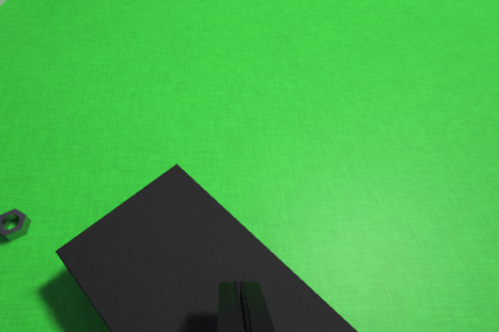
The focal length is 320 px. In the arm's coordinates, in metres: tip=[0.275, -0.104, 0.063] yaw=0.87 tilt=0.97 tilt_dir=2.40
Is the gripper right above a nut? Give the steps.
Nut: pixel (11, 219)
Spot straight below the gripper: (233, 300)
Gap right in the picture ≈ -0.136 m
Gap up in the picture ≈ 0.057 m
Picture right, in the arm's axes = (cos(yaw), sin(yaw)) = (cos(0.87), sin(0.87)) = (0.645, 0.764)
Picture up, in the arm's axes = (-sin(yaw), cos(yaw)) = (-0.764, 0.645)
Move = gap right × picture right + gap up × picture up = -0.136 × (0.645, 0.764) + 0.057 × (-0.764, 0.645) = (-0.131, -0.067) m
New position = tip + move = (0.275, -0.104) + (-0.131, -0.067) = (0.144, -0.171) m
Distance to move = √((-0.131)² + (-0.067)²) = 0.147 m
Lined up (within 0.02 m)? 0.147 ≥ 0.02, so no
